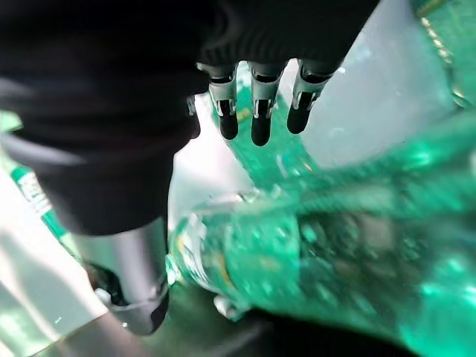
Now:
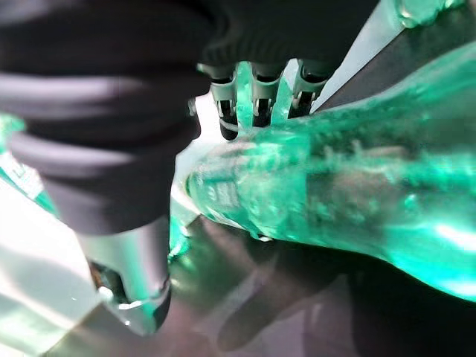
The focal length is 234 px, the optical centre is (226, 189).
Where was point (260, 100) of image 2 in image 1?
on the gripper
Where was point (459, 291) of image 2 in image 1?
out of view
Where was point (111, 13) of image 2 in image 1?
on the gripper
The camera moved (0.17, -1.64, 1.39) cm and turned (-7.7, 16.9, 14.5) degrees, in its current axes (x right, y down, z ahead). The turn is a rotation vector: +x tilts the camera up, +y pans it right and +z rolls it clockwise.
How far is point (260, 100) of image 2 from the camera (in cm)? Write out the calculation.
In image 1: it moves with the camera, so can't triangulate
Depth: about 15.1 cm
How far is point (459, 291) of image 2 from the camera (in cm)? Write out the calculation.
In image 1: out of view, so can't triangulate
Depth: about 5.5 cm
